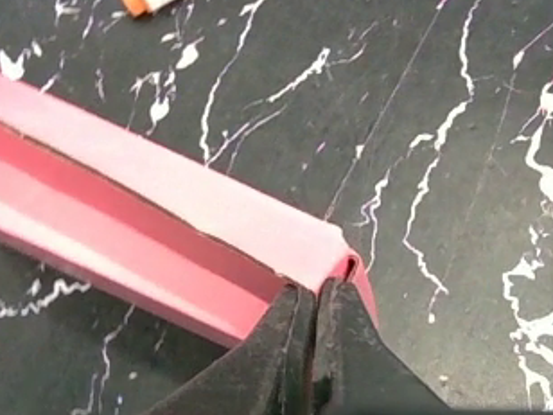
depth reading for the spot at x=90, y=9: 28.4 cm
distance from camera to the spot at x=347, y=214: 24.3 cm
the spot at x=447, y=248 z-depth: 23.5 cm
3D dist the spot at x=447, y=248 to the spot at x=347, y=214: 3.3 cm
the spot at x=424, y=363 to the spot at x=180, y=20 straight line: 14.5 cm
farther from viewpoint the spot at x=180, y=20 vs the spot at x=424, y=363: the spot at x=180, y=20
